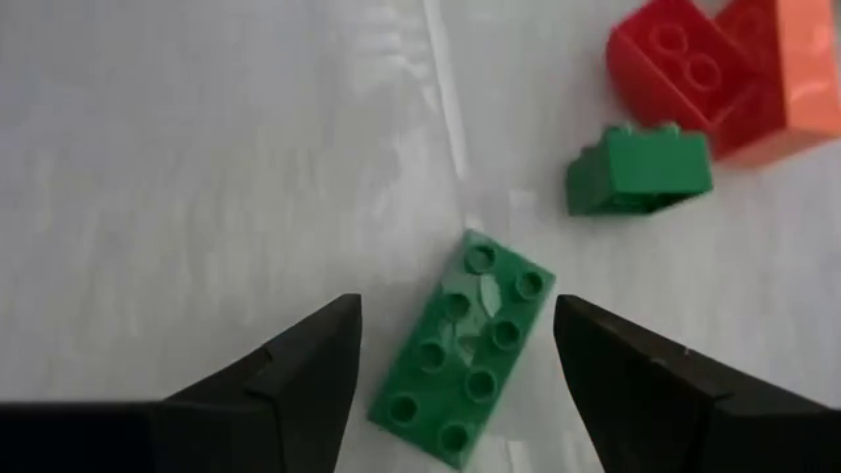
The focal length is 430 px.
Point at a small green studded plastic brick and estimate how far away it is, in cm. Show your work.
Location: (463, 344)
Edge pixels: (413, 443), (512, 251)
Size in the image = sqrt((512 - 413)^2 + (443 - 251)^2) = 216 px
Real size ≈ 6.4 cm
Depth = focal length * real size / size in the image = 430 * 6.4 / 216 = 12.7 cm
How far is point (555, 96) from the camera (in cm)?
16.9
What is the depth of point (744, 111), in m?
0.150
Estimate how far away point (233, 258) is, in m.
0.146
